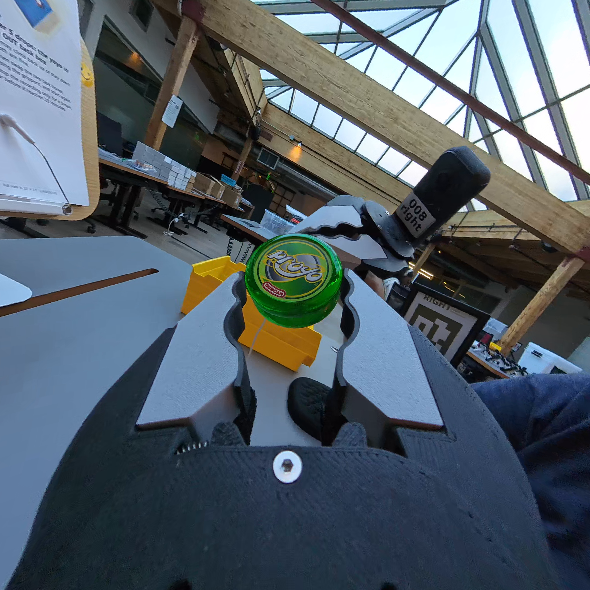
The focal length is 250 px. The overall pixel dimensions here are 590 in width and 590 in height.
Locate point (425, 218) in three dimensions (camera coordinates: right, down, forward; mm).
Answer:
(129, -75, 244)

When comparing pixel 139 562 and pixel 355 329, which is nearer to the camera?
pixel 139 562

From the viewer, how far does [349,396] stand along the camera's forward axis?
6.9 centimetres

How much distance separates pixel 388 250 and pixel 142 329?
38.1 cm

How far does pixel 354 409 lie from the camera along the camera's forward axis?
2.73 inches

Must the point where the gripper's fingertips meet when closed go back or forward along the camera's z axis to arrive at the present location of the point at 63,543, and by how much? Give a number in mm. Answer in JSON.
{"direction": "back", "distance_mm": 109}

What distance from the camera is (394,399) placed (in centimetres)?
6.7

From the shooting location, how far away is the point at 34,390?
241mm

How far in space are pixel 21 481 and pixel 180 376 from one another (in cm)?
22.9

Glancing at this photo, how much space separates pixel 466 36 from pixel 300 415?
7.82m

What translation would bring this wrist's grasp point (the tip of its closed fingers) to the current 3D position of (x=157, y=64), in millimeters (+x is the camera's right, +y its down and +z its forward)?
(-2760, -4606, 4806)

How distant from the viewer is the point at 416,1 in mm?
4547

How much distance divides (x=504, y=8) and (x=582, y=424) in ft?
24.04

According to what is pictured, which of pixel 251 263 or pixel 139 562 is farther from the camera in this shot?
pixel 251 263

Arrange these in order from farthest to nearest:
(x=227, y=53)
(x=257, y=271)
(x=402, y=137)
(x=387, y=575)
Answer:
(x=227, y=53) > (x=402, y=137) > (x=257, y=271) > (x=387, y=575)

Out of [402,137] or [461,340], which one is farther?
[402,137]

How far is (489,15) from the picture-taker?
454.8cm

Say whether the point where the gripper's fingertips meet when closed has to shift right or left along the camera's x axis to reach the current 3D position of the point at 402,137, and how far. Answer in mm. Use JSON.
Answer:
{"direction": "right", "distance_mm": 1690}

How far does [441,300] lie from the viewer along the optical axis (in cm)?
84.3

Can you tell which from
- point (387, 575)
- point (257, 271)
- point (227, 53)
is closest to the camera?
point (387, 575)

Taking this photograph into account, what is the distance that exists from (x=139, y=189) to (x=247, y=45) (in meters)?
2.75

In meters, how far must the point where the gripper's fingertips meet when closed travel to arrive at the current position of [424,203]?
0.17

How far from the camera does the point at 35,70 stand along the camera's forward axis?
0.26 meters

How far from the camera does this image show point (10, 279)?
1.136 feet

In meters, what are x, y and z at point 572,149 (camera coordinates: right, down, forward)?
(5.246, -2.749, 4.677)

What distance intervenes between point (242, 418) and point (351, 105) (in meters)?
4.74

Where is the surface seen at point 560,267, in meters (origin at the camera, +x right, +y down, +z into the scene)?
(4.846, -0.507, 4.510)
